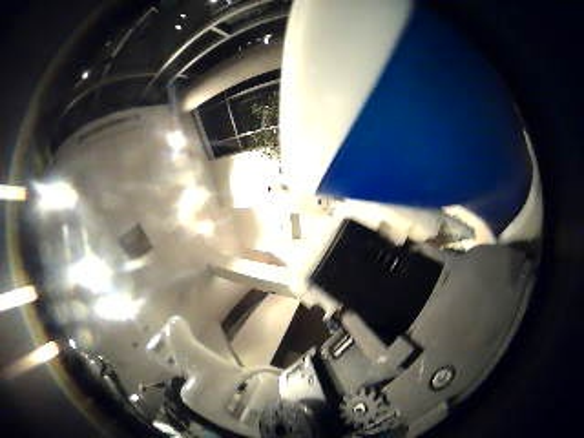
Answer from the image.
[request] Which is farther away in this picture, the spot at (249,190) or the spot at (239,221)?
[reply] The spot at (239,221)
[request] please estimate depth for the spot at (287,322)
(Unit: m)
[reply] 3.23 meters
[request] Report the depth value at the spot at (234,165). (Unit: m)
[reply] 3.19 meters
[request] Depth estimate for the spot at (252,190), please. (Unit: m)
[reply] 3.33 meters
[request] Does the spot at (236,311) appear deeper in the image than the spot at (208,130)?
[reply] Yes
